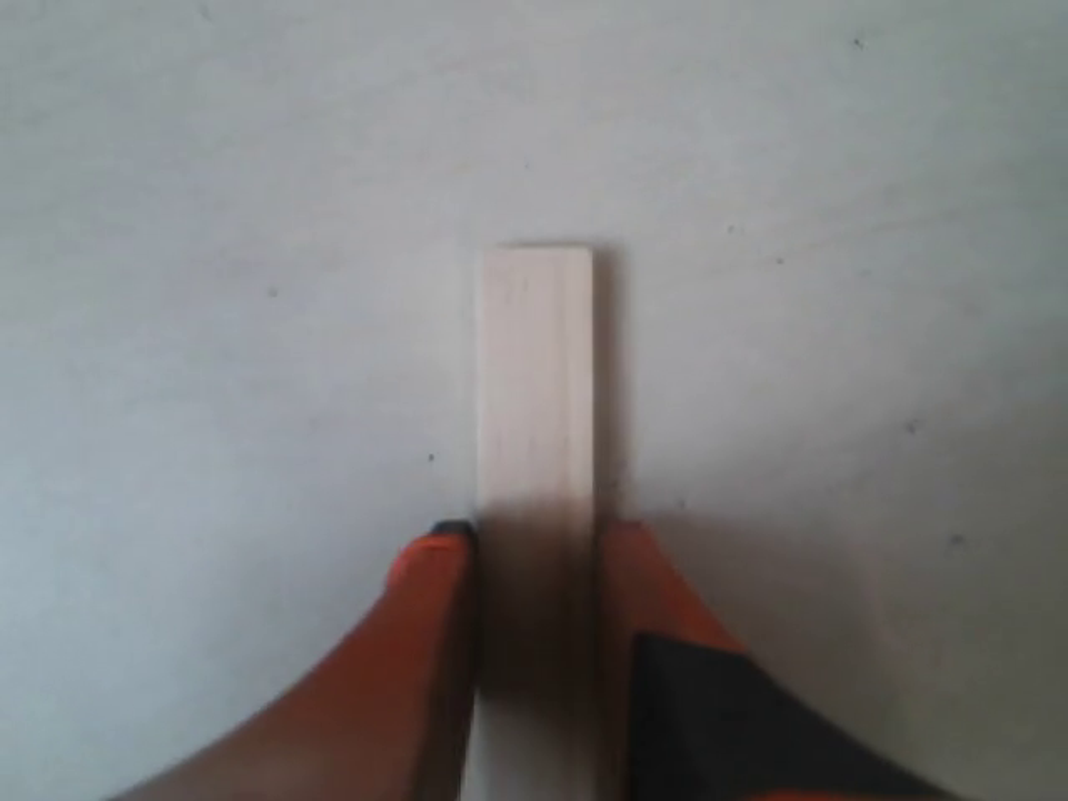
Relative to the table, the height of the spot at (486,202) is 0.0 centimetres.
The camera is 12.9 centimetres above the table.
